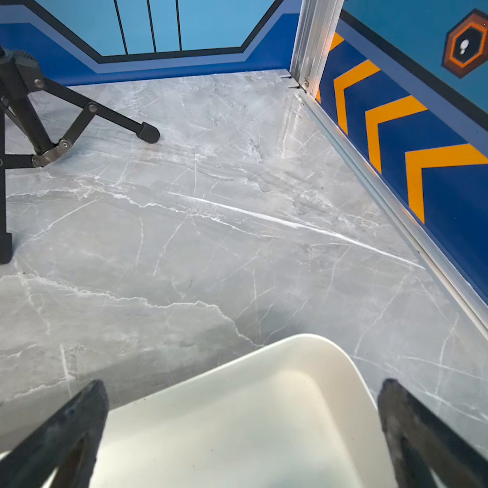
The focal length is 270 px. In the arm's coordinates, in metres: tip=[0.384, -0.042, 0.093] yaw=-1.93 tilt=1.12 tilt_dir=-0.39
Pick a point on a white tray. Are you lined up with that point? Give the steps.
White tray: pixel (274, 421)
Going straight down, the gripper lands at: (233, 422)
Gap right in the image ≈ 0.024 m
Gap up in the image ≈ 0.002 m
Image right, in the arm's axes = (cos(yaw), sin(yaw)) = (cos(-1.93), sin(-1.93)) = (-0.352, -0.936)
Image up, in the arm's axes = (-sin(yaw), cos(yaw)) = (0.936, -0.352)
Move = gap right * image right + gap up * image up = 0.024 * (-0.352, -0.936) + 0.002 * (0.936, -0.352) = (-0.007, -0.023) m
Target = tip + move = (0.384, -0.042) + (-0.007, -0.023) = (0.377, -0.065) m
Length of the move = sqrt((-0.007)^2 + (-0.023)^2) = 0.024 m
Lined up (within 0.02 m)? 0.024 >= 0.02, so no
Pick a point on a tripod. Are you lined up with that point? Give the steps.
Tripod: pixel (11, 77)
Going straight down, the gripper lands at: (233, 422)
Gap right in the image ≈ -0.164 m
Gap up in the image ≈ 0.179 m
Image right, in the arm's axes = (cos(yaw), sin(yaw)) = (cos(-1.93), sin(-1.93)) = (-0.352, -0.936)
Image up, in the arm's axes = (-sin(yaw), cos(yaw)) = (0.936, -0.352)
Move = gap right * image right + gap up * image up = -0.164 * (-0.352, -0.936) + 0.179 * (0.936, -0.352) = (0.225, 0.090) m
Target = tip + move = (0.384, -0.042) + (0.225, 0.090) = (0.609, 0.048) m
Length of the move = sqrt(0.225^2 + 0.090^2) = 0.242 m
Lined up (within 0.02 m)? 0.242 >= 0.02, so no
